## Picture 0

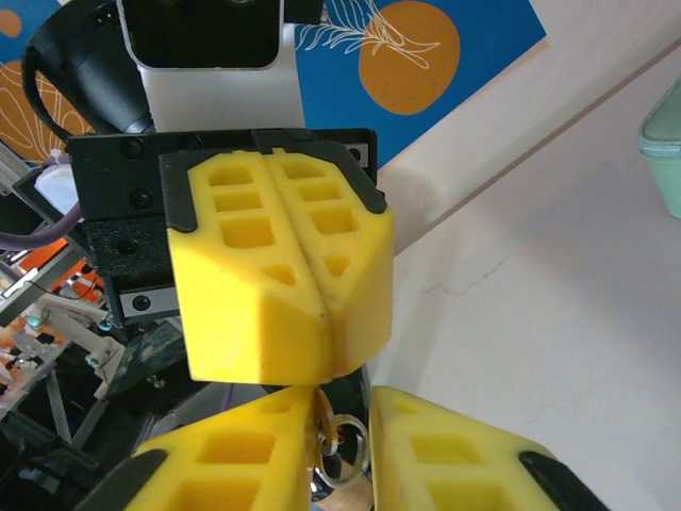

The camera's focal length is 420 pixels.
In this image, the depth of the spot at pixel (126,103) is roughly 17.7 centimetres.
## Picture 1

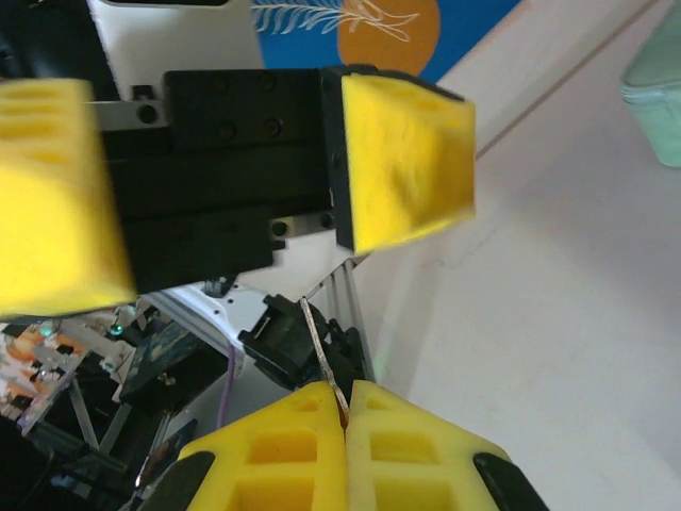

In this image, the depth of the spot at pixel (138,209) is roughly 13.3 centimetres.
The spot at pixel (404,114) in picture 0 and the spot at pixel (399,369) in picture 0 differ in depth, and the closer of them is the spot at pixel (399,369) in picture 0.
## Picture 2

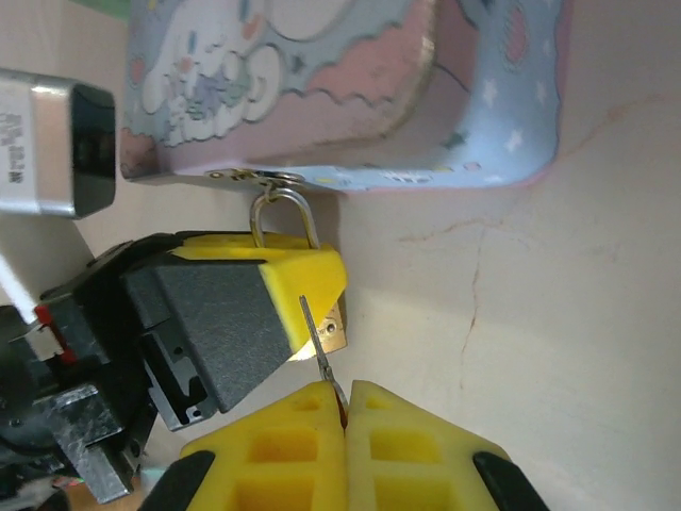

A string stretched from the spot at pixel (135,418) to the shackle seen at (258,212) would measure 8.4 centimetres.
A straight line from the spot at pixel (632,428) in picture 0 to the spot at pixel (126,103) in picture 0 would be 37.3 centimetres long.
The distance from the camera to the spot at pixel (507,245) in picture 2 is 13.6 centimetres.
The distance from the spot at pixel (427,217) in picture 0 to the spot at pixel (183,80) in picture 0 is 67.7 centimetres.
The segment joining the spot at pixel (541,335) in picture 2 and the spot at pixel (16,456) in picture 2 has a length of 17.6 centimetres.
